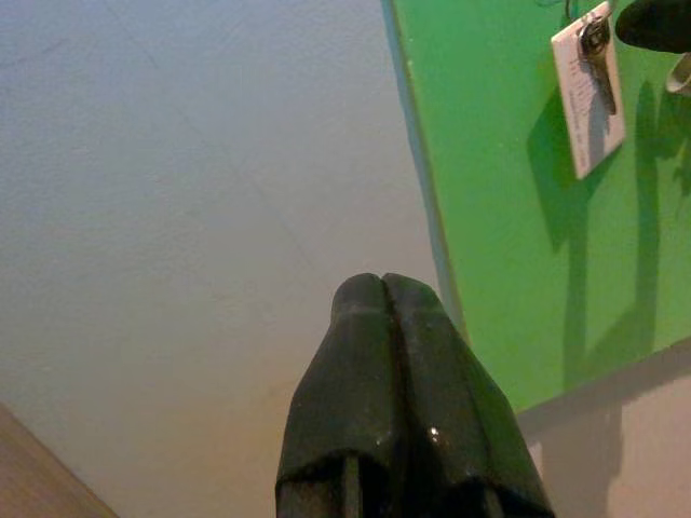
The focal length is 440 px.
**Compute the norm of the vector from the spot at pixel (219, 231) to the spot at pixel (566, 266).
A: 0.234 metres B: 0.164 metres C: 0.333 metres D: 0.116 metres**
A

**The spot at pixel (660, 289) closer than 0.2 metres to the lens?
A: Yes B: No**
B

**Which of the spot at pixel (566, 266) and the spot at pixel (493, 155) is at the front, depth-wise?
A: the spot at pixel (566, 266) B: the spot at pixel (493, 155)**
B

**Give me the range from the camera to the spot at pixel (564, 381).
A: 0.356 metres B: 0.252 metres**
A

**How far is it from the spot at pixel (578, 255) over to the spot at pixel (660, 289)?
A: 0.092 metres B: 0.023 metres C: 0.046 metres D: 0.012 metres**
A

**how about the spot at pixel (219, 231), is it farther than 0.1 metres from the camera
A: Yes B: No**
A

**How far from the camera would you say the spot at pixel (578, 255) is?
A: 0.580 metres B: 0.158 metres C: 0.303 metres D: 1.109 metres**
C

